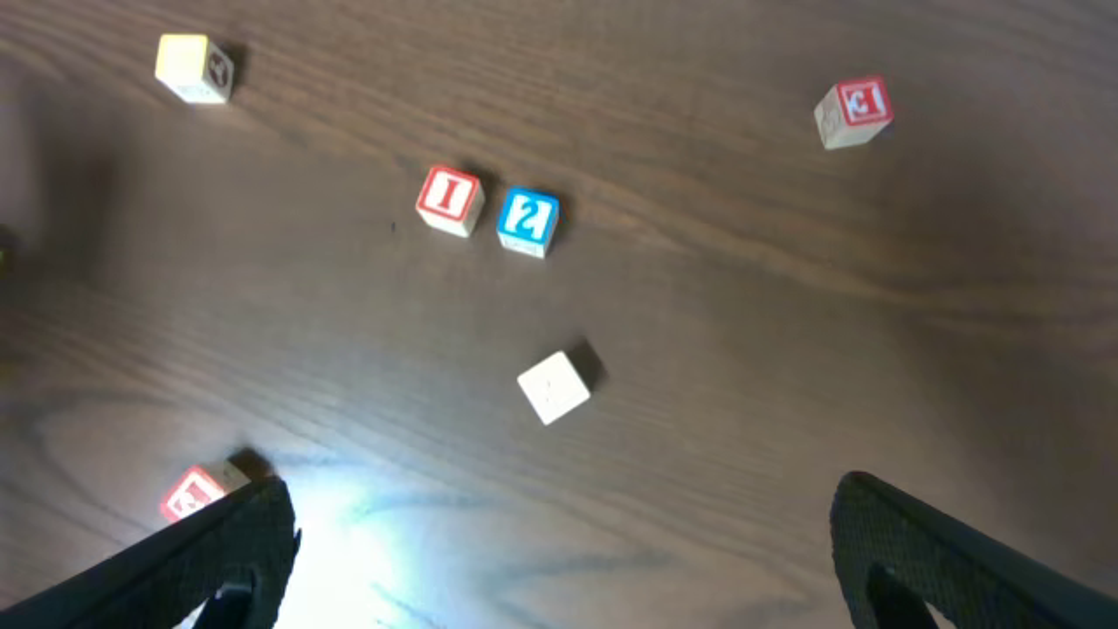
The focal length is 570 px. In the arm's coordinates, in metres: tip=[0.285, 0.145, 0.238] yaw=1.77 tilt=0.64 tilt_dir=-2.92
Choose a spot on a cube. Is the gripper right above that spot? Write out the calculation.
Cube: pixel (851, 110)
Where the gripper would land: (563, 458)
Gap right in the image ≈ 0.174 m
Gap up in the image ≈ 0.206 m
Image right, in the arm's axes = (cos(yaw), sin(yaw)) = (cos(1.77), sin(1.77)) = (-0.198, 0.980)
Image up, in the arm's axes = (-sin(yaw), cos(yaw)) = (-0.980, -0.198)
Move = gap right × image right + gap up × image up = 0.174 × (-0.198, 0.980) + 0.206 × (-0.980, -0.198) = (-0.236, 0.130) m
New position = tip + move = (0.285, 0.145) + (-0.236, 0.130) = (0.049, 0.275) m
Distance to move = √((-0.236)² + 0.130²) = 0.269 m
Lined up (within 0.02 m)? 0.269 ≥ 0.02, so no
